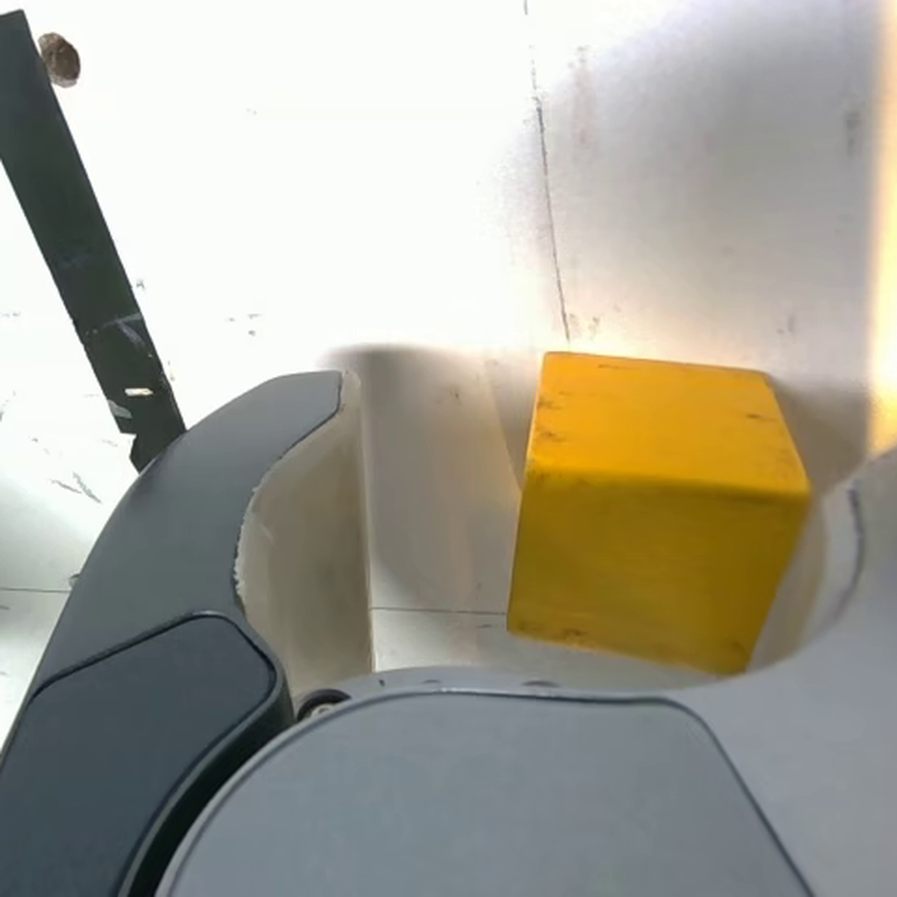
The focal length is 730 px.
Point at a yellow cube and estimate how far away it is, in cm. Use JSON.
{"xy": [666, 486], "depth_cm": 10.8}
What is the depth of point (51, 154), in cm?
15.2
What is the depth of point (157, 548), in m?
0.083
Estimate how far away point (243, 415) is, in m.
0.104
